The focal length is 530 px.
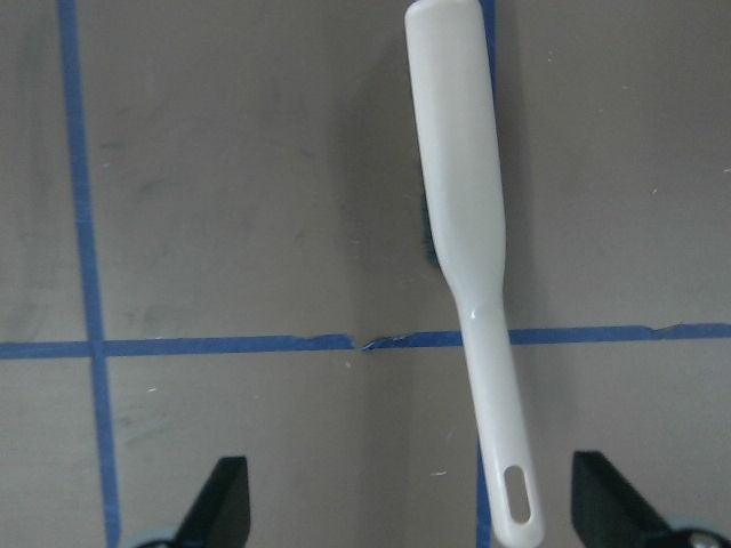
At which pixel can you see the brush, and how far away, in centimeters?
(463,171), 26.2 centimeters

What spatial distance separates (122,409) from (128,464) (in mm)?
36

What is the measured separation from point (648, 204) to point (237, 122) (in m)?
0.25

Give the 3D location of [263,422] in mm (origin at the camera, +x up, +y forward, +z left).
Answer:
(-95, 330, 68)

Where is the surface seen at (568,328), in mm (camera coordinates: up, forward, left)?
(-36, 333, -124)

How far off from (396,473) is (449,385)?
0.07 metres

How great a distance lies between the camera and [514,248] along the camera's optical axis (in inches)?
12.75

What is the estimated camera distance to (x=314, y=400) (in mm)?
330

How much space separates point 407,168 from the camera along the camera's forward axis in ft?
1.03

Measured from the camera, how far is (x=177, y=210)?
1.016 feet

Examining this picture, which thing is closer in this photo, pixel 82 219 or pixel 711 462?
pixel 82 219

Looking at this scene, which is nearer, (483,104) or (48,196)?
(483,104)

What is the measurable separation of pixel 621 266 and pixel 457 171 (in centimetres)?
14.0

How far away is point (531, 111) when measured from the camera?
313 mm

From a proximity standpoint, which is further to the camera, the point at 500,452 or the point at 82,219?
the point at 82,219

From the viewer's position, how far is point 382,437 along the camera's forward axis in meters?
0.34

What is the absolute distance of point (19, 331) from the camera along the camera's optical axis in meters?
0.31

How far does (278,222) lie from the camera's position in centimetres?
31.4
